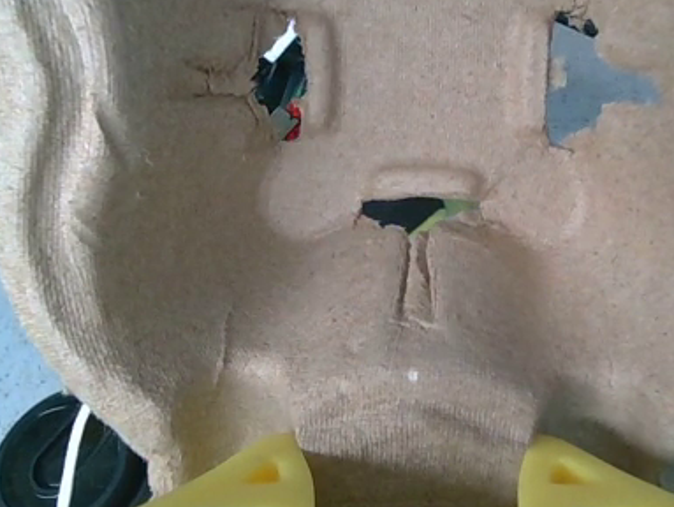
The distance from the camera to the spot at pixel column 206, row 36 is 9.6cm.
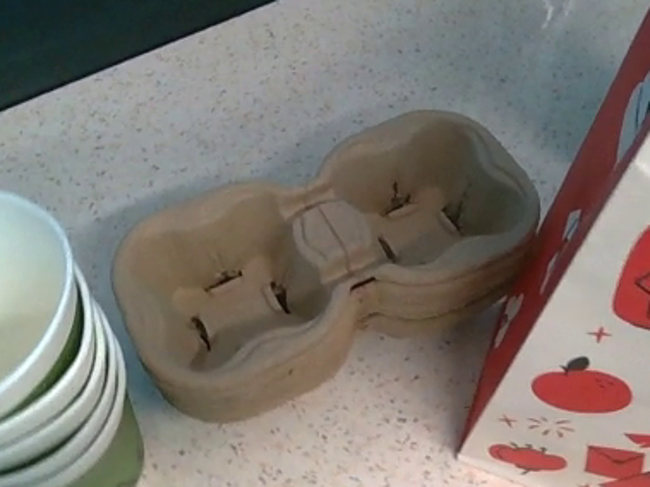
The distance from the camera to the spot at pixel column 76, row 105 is 51.2cm.
